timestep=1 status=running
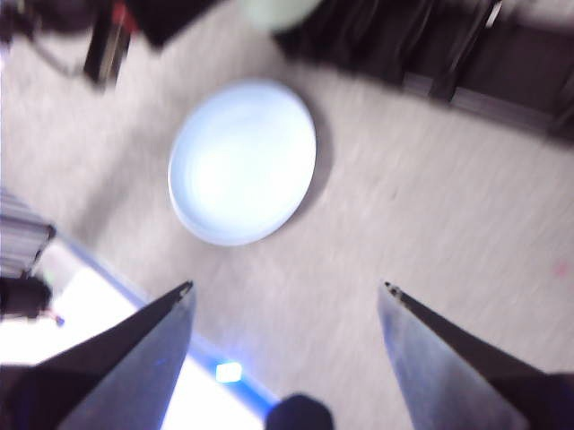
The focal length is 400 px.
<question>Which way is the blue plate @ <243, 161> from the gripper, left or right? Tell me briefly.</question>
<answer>From what I can see, left.</answer>
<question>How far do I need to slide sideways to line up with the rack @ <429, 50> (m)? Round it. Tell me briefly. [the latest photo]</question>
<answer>Just about 0.15 metres to the right.</answer>
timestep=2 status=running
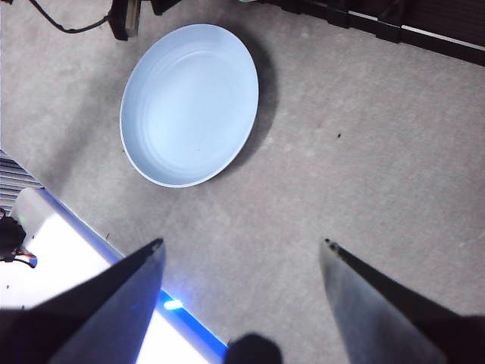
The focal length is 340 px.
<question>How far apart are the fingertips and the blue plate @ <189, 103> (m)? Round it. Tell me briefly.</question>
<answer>Close to 0.33 metres.</answer>
